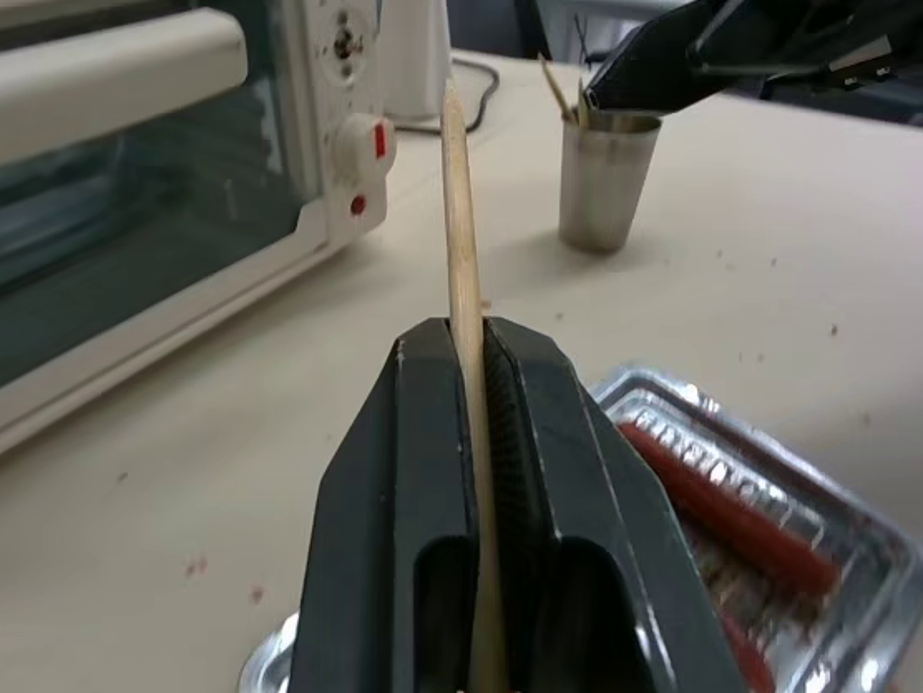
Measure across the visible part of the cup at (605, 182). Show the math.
Actual size ≈ 5.1 cm
Opposite edges: (561, 179), (642, 185)
Size in pixels = sqrt((642 - 561)^2 + (185 - 179)^2) = 81 px
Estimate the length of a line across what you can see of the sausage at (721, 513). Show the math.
Actual size ≈ 1.7 cm
Opposite edges: (709, 532), (733, 496)
Size in pixels = sqrt((733 - 709)^2 + (532 - 496)^2) = 43 px
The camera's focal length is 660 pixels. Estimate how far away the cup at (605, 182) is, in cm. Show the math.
Depth = focal length * actual size / size in pixels = 660 * 5.1 / 81 = 41.6 cm
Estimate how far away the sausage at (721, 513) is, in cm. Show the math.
Depth = focal length * actual size / size in pixels = 660 * 1.7 / 43 = 26.1 cm
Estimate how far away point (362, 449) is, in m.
0.070
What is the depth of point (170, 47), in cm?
23.2
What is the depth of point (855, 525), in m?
0.256
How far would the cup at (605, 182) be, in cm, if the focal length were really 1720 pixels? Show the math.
Depth = focal length * actual size / size in pixels = 1720 * 5.1 / 81 = 108.3 cm
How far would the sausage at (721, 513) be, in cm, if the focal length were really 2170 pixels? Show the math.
Depth = focal length * actual size / size in pixels = 2170 * 1.7 / 43 = 85.8 cm
